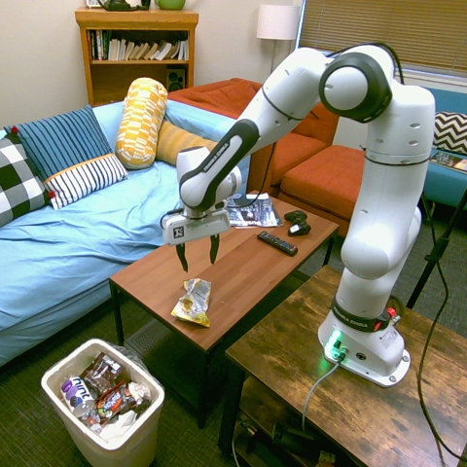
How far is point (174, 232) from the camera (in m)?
1.053
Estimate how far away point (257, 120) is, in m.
0.787
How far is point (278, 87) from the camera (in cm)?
74.1
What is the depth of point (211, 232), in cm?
110.2
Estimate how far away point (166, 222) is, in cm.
104.4
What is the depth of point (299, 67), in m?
0.711
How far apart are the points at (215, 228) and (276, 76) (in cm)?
46.9
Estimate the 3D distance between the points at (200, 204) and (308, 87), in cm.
33.1
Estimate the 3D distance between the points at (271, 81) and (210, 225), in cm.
44.7
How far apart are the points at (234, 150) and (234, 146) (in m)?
0.008
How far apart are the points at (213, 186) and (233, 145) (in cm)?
10.4
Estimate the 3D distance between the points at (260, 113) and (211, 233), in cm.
40.8
